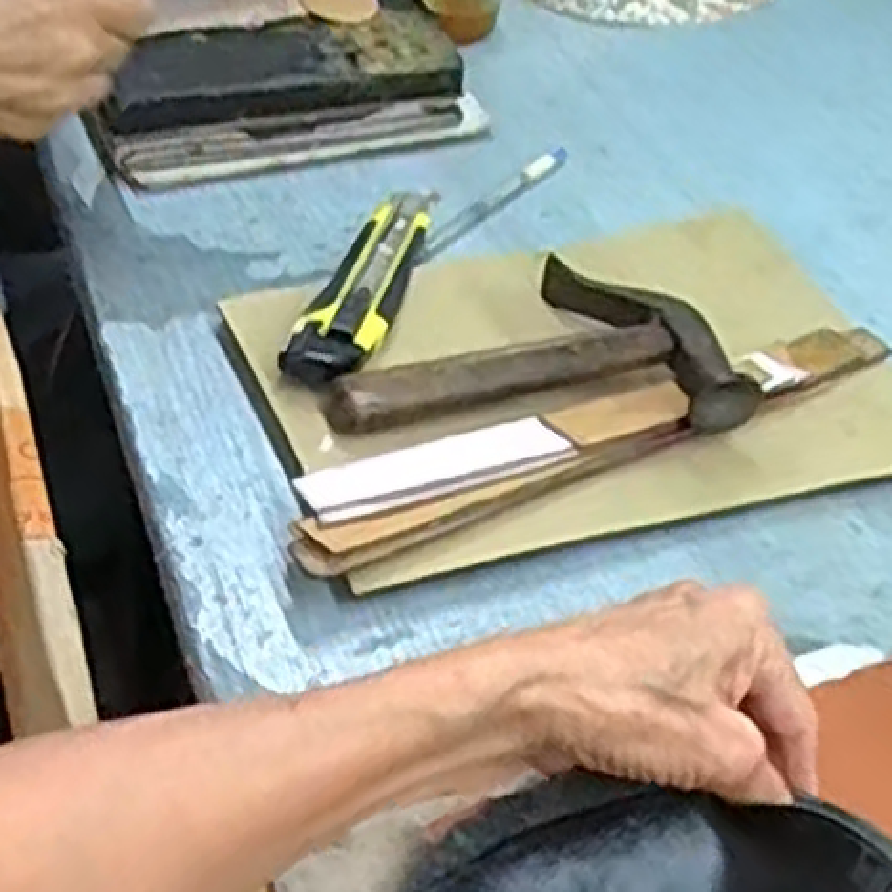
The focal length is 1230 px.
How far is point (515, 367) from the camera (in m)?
0.535
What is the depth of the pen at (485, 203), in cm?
66.7
